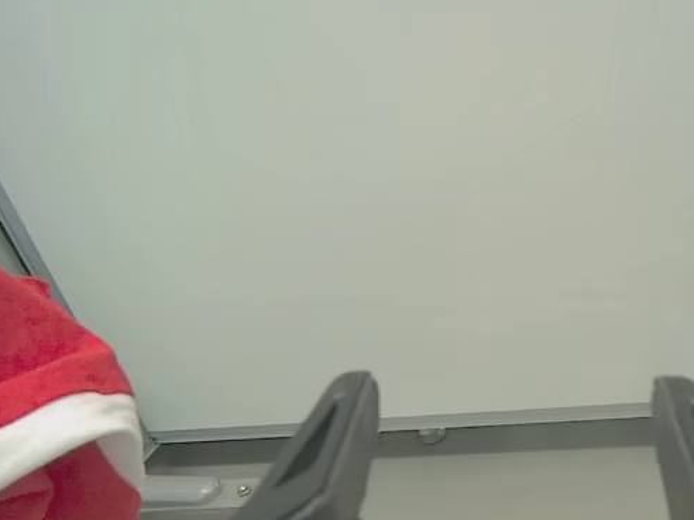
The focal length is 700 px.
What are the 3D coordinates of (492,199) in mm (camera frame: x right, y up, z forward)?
(141, 59, 666)

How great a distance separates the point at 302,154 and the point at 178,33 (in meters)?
0.152

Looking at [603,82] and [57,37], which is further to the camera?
[57,37]

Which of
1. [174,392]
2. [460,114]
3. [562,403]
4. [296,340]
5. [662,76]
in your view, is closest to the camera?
[662,76]

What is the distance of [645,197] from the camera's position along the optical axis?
614mm

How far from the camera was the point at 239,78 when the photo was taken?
70.4 cm

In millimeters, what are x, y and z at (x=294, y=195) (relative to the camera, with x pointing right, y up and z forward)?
(-50, 64, 742)

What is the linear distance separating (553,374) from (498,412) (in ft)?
0.282

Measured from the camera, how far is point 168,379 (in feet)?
3.016

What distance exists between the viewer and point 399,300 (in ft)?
2.475

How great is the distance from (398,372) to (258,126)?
11.92 inches

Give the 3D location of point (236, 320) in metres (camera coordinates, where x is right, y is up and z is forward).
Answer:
(-0.124, -0.072, 0.840)

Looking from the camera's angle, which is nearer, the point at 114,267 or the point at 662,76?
the point at 662,76

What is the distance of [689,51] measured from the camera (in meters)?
0.552

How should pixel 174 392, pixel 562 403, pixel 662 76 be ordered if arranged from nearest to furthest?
pixel 662 76
pixel 562 403
pixel 174 392

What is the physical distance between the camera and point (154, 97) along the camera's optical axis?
2.443 ft

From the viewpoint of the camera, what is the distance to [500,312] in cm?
71.6

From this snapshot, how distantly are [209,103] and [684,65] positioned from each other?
17.40 inches

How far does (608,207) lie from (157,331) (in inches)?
21.73

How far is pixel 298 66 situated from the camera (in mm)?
678

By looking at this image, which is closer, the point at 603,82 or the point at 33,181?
the point at 603,82

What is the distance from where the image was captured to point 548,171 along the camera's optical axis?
0.637 meters

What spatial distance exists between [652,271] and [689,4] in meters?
0.240
